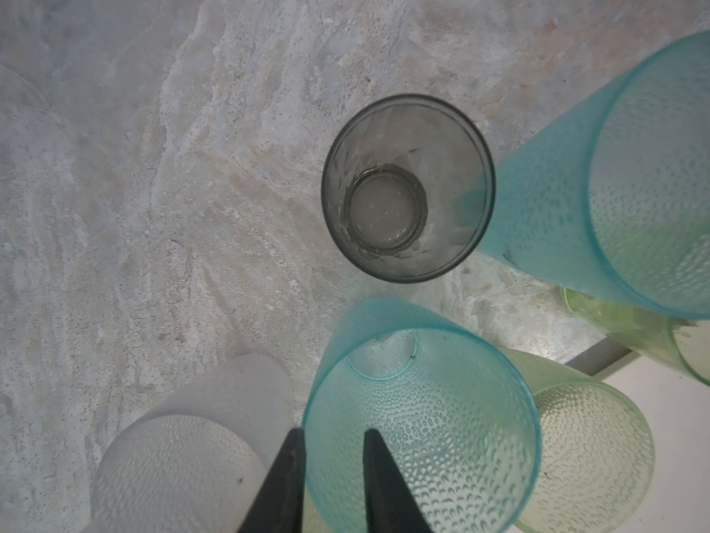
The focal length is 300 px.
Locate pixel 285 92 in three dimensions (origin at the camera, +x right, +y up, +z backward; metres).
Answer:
(-0.047, 0.109, -0.200)

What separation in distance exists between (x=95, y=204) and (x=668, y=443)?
43.4cm

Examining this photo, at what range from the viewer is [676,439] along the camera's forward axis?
22.2 centimetres

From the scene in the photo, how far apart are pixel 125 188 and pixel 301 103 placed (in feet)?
0.44

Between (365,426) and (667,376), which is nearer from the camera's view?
(365,426)

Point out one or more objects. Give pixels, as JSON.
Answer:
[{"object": "teal glass", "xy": [424, 439]}]

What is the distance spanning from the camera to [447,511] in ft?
0.37

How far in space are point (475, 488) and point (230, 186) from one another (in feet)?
0.67

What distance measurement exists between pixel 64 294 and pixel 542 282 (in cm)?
34.0

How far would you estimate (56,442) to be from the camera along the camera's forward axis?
0.694 ft

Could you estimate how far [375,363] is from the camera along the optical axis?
0.21m

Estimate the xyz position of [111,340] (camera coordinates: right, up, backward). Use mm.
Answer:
(-179, -51, -207)

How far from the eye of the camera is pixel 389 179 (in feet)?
0.66

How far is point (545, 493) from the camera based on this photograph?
16.1cm

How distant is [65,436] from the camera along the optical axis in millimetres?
211

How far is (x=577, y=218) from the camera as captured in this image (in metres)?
0.10

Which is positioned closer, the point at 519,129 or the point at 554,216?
the point at 554,216

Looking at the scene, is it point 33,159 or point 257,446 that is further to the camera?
point 33,159
